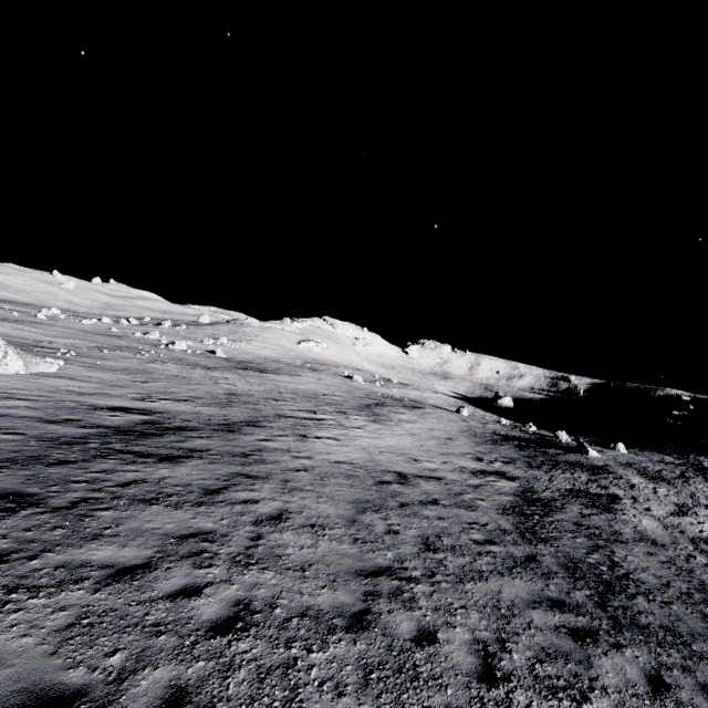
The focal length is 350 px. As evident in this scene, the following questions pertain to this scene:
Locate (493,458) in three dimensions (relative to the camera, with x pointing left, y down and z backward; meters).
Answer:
(-9.71, 7.25, -24.56)

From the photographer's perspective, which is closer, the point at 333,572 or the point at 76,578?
the point at 76,578

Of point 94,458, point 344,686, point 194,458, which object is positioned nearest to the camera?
point 344,686

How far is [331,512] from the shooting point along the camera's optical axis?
10539mm

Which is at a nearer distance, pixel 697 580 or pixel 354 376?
pixel 697 580

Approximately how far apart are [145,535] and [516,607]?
7923 mm

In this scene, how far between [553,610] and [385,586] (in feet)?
12.6

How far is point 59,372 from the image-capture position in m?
22.8

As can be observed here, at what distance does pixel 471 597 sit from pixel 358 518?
3.85 metres

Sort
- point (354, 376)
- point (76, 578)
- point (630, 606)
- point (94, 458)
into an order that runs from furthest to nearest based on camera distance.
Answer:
point (354, 376) > point (94, 458) > point (630, 606) > point (76, 578)

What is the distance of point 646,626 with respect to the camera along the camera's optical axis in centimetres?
786

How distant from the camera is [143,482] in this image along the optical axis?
9.77 m

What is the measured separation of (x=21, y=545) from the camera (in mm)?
6207

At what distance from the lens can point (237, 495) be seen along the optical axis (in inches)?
406

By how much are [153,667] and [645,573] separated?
44.0ft

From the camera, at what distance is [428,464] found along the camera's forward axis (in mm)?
19219

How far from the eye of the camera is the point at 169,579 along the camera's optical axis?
617 cm

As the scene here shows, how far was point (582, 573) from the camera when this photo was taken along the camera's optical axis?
9.95 m

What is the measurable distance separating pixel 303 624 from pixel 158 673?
2152 mm

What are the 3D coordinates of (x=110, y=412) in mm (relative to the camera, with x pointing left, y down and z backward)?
(11219, 2671, -16281)

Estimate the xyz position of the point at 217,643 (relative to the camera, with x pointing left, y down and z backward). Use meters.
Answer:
(1.94, 4.12, -5.04)

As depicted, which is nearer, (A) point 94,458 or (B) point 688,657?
(B) point 688,657

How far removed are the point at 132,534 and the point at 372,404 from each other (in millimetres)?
31686
